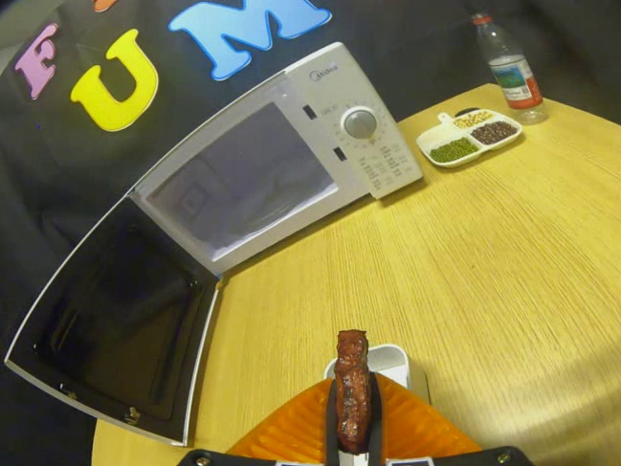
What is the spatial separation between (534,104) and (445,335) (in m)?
0.40

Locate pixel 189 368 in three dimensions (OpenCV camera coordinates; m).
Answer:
(-0.165, 0.198, 0.355)

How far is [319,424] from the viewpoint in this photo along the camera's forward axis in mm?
90

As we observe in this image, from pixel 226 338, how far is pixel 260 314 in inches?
2.66

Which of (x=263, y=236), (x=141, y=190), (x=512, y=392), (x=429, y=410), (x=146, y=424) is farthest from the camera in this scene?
(x=263, y=236)

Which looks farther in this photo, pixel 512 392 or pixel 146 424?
pixel 146 424

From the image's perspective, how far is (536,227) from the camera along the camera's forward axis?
24.1cm

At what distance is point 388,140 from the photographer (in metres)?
0.36

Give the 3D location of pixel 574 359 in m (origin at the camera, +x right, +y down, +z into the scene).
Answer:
(0.170, 0.092, 0.133)

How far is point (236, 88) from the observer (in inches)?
28.38

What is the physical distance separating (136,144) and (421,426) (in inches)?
38.33

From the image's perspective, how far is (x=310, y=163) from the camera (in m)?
0.43

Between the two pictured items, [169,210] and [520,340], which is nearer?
[520,340]

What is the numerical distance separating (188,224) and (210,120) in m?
0.21

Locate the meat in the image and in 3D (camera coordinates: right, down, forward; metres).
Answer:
[351, 389], at (0.013, 0.064, 0.098)

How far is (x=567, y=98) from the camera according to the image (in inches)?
20.24

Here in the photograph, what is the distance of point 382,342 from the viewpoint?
251 mm

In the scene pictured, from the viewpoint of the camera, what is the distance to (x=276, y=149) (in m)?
0.41
